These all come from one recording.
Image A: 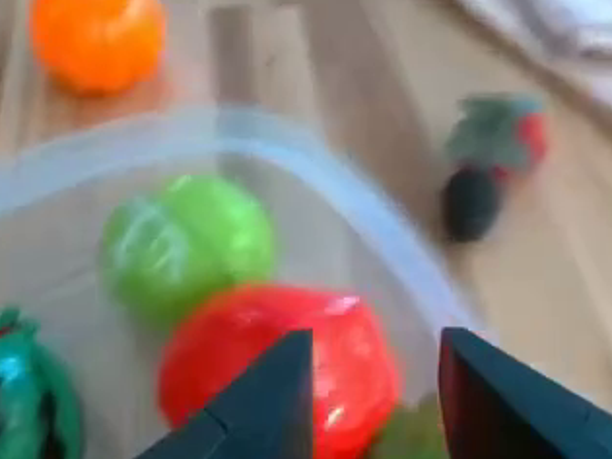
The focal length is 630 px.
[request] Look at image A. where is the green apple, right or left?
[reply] left
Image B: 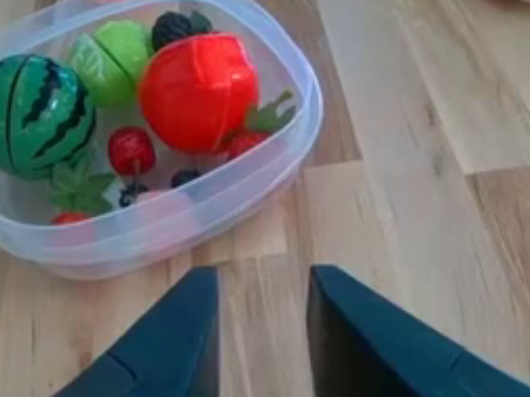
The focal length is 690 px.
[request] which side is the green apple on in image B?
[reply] left
